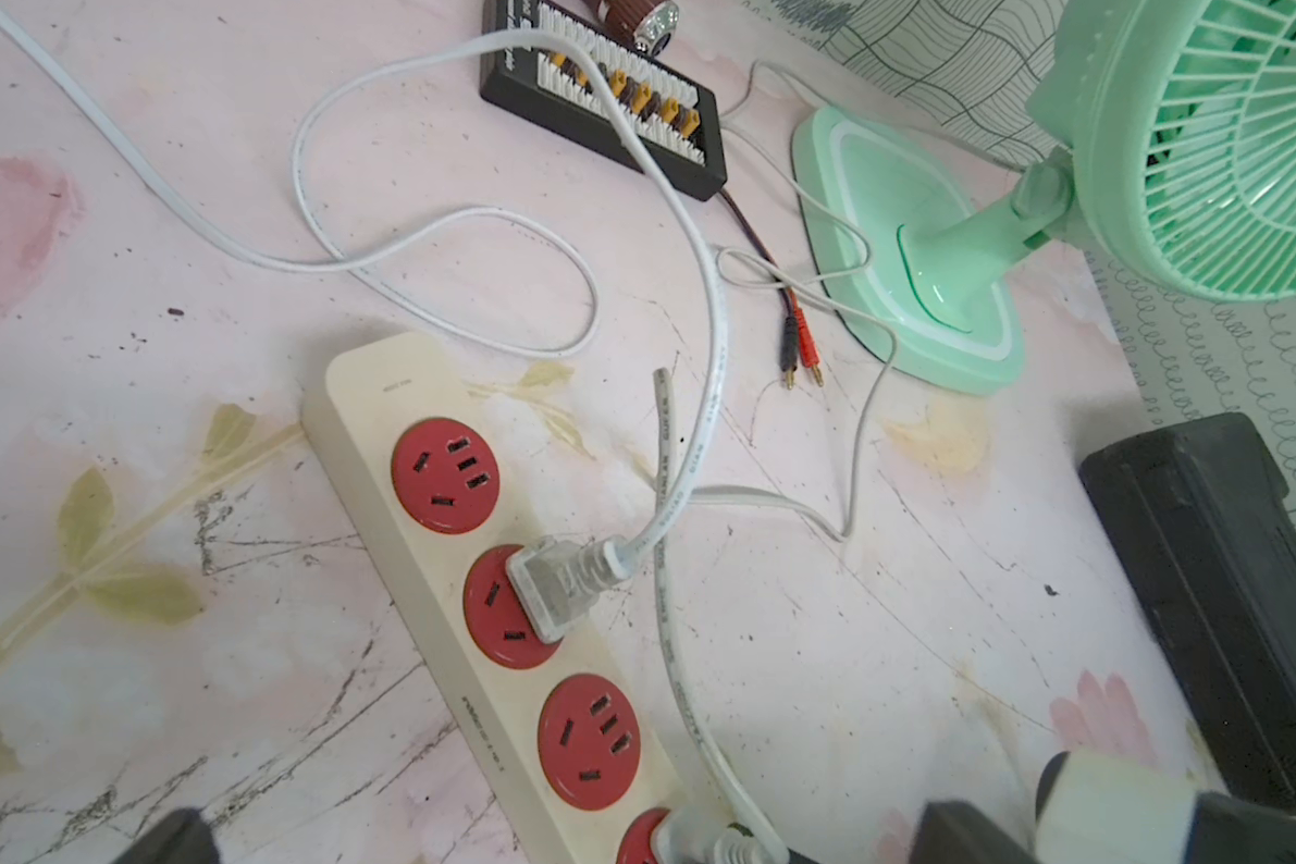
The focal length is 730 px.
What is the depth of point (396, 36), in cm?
34.3
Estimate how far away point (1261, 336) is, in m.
0.663
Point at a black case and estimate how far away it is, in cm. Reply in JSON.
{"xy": [1291, 687], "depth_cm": 45.0}
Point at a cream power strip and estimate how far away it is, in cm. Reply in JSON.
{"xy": [572, 760], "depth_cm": 22.2}
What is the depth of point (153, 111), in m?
0.265
